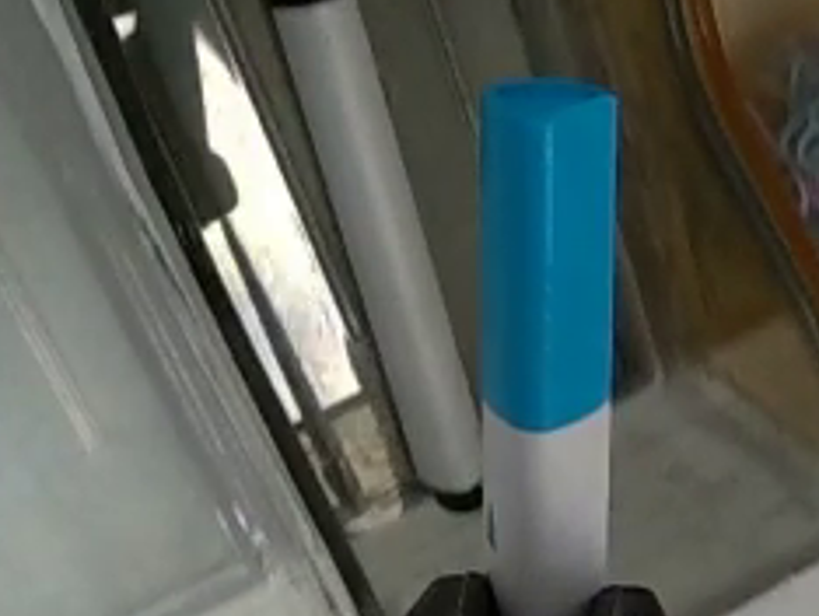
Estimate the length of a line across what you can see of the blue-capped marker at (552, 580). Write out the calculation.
Actual span ≈ 1.1 cm
Edge pixels: (495, 580), (603, 580)
Span in the image = 603 − 495 = 108 px
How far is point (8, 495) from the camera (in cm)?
22.2
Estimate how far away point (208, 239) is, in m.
0.220
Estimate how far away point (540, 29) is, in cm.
22.7
